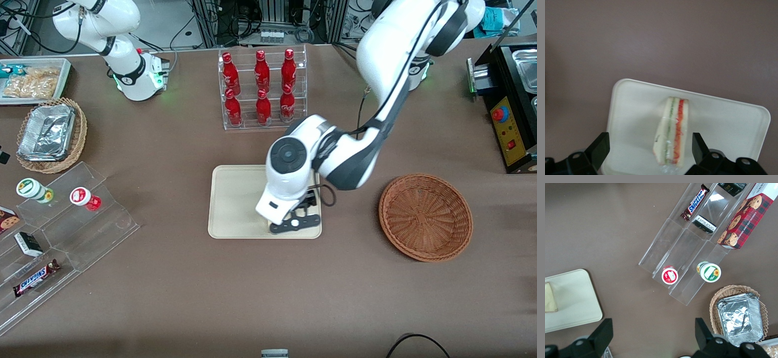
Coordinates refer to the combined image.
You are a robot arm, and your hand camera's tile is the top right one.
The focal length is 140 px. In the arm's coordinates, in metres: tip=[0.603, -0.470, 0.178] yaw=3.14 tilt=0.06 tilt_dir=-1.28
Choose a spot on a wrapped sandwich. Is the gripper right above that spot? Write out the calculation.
Wrapped sandwich: pixel (672, 133)
Where the gripper would land: (658, 103)
Error right in the picture ≈ 0.030 m
Error up in the picture ≈ -0.046 m
Picture right, in the arm's axes = (cos(yaw), sin(yaw)) = (cos(3.14), sin(3.14)) = (-1.000, 0.002)
Picture up, in the arm's axes = (-sin(yaw), cos(yaw)) = (-0.002, -1.000)
Move = error right × picture right + error up × picture up = 0.030 × (-1.000, 0.002) + (-0.046) × (-0.002, -1.000) = (-0.030, 0.046) m
Target = tip + move = (0.603, -0.470) + (-0.030, 0.046) = (0.573, -0.424) m
Length of the move = √((-0.030)² + 0.046²) = 0.055 m
Lined up (within 0.02 m)? 0.055 ≥ 0.02, so no
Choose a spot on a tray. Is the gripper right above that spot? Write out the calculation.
Tray: pixel (719, 116)
Where the gripper would land: (658, 103)
Error right in the picture ≈ 0.149 m
Error up in the picture ≈ -0.035 m
Picture right, in the arm's axes = (cos(yaw), sin(yaw)) = (cos(3.14), sin(3.14)) = (-1.000, 0.002)
Picture up, in the arm's axes = (-sin(yaw), cos(yaw)) = (-0.002, -1.000)
Move = error right × picture right + error up × picture up = 0.149 × (-1.000, 0.002) + (-0.035) × (-0.002, -1.000) = (-0.149, 0.035) m
Target = tip + move = (0.603, -0.470) + (-0.149, 0.035) = (0.454, -0.435) m
Length of the move = √((-0.149)² + 0.035²) = 0.153 m
Lined up (within 0.02 m)? 0.153 ≥ 0.02, so no
